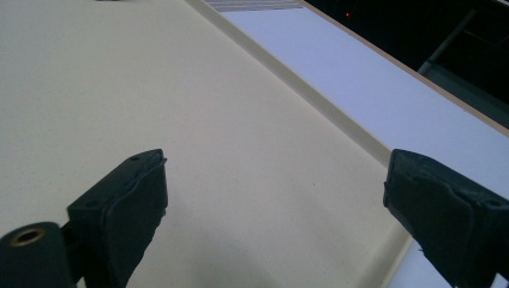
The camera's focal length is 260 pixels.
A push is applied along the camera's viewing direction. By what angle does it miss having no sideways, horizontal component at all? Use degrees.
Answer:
47°.
